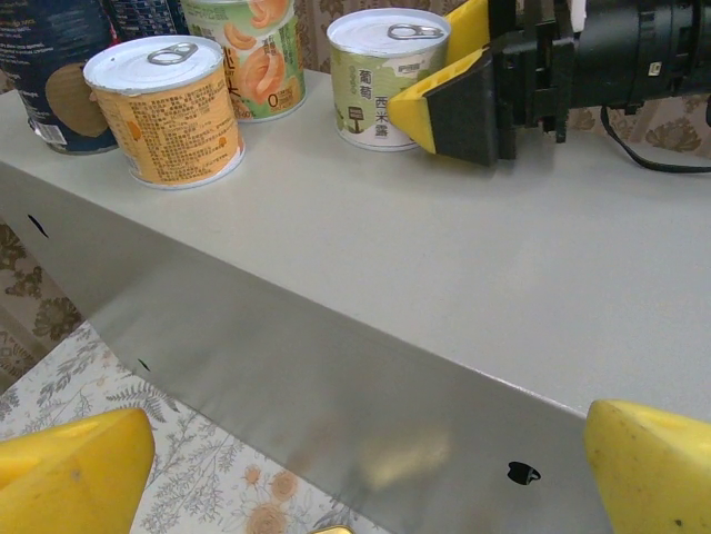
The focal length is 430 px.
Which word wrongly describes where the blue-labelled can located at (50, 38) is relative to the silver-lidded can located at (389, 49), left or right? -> right
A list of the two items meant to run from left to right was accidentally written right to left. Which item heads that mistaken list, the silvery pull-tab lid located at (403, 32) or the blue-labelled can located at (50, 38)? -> the silvery pull-tab lid
